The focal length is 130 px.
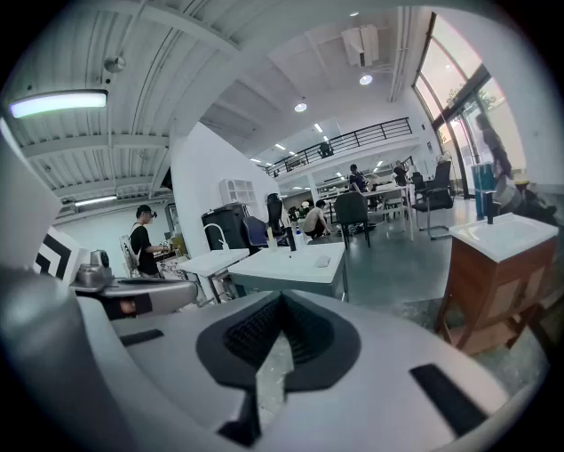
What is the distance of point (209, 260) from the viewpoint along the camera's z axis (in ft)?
3.75

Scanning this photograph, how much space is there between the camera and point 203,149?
2573 millimetres

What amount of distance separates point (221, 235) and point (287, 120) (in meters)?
5.85

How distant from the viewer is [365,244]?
1789mm

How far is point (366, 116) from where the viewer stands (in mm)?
3834

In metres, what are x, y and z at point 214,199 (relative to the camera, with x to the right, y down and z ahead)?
(-1.485, -0.578, 2.739)

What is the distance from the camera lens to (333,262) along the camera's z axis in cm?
59.8

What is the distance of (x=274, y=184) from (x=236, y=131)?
339.5 centimetres

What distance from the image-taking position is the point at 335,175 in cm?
579.0

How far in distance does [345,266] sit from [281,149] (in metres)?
6.89

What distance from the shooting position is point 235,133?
17.629 feet

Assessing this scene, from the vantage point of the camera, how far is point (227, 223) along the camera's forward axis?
1704 millimetres

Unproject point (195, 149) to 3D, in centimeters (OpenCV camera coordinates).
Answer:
(-187.6, -166.1, 239.6)

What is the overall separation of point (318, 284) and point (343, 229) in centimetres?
150.1

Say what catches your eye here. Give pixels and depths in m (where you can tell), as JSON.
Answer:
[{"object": "counter", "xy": [282, 265], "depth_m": 0.732}, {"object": "wooden cabinet", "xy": [495, 288]}, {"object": "soap", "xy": [321, 262], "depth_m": 0.602}]

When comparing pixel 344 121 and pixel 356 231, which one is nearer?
pixel 356 231

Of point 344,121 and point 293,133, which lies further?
point 293,133

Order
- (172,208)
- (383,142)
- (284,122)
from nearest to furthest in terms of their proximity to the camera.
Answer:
(172,208), (383,142), (284,122)
